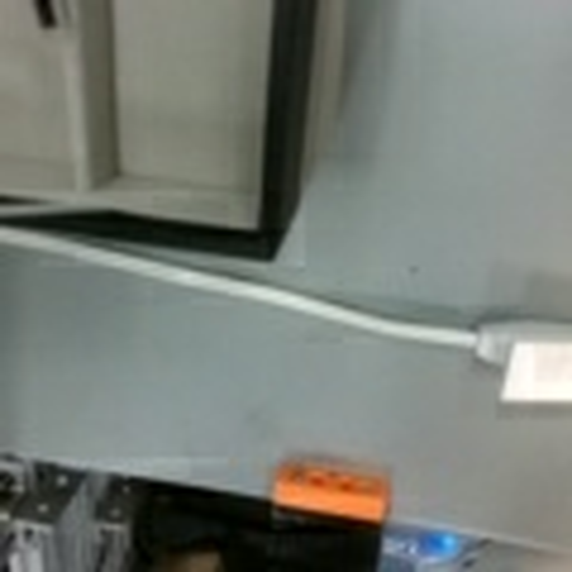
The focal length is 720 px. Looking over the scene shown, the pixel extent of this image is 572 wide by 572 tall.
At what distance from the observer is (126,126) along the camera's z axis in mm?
224

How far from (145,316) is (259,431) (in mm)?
83

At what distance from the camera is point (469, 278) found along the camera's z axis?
1.030 feet

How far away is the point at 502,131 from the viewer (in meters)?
0.283

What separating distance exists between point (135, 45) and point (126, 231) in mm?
54

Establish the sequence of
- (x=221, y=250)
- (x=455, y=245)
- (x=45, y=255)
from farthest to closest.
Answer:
(x=45, y=255) > (x=455, y=245) > (x=221, y=250)

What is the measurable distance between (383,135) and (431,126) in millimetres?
19

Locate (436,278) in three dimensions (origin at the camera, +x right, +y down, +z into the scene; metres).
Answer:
(0.056, -0.013, 0.316)

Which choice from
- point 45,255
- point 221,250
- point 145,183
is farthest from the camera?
point 45,255

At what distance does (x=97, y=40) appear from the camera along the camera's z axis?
204 millimetres

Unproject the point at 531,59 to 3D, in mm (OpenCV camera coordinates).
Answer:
(82, -92, 269)

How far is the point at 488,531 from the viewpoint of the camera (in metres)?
0.379

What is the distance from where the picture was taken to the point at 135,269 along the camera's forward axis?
1.090 feet

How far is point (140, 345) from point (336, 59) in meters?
0.175

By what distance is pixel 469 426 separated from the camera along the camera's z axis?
35.0 cm

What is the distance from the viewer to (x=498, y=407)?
343mm

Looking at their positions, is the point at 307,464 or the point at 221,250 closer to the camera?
the point at 221,250

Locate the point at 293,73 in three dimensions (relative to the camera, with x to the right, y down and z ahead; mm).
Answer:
(-4, -58, 179)

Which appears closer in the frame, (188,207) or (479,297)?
(188,207)

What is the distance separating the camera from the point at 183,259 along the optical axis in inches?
13.14

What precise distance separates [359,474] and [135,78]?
0.235 m

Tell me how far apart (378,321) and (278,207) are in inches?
5.30
